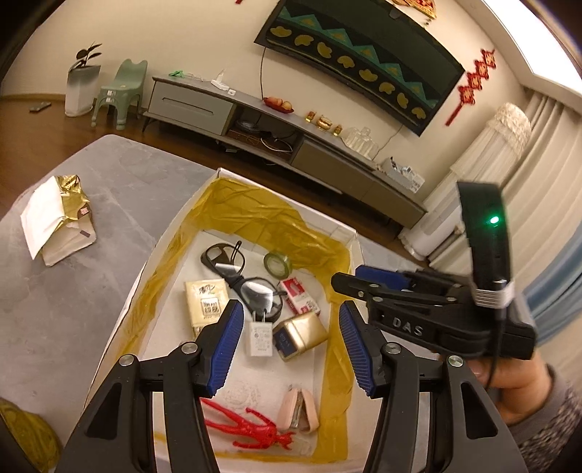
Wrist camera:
Distance of the box at 174,233 from the lens? Tell me briefly.
Answer:
That's 20.3 cm.
Distance of the gold case at 301,334 from the lens? Tell me briefly.
Answer:
That's 25.4 cm.
Distance of the pink stapler at 299,409 from the lens? Tell me briefly.
Answer:
That's 20.8 cm.
Distance of the cream packet at 205,302 from the lens? Tell me briefly.
Answer:
That's 24.8 cm.
Distance of the white charger at 261,338 from the lens? Tell me briefly.
Answer:
That's 25.0 cm.
Distance of the point at 443,84 from the lens? Tell me briefly.
Answer:
That's 106.1 cm.
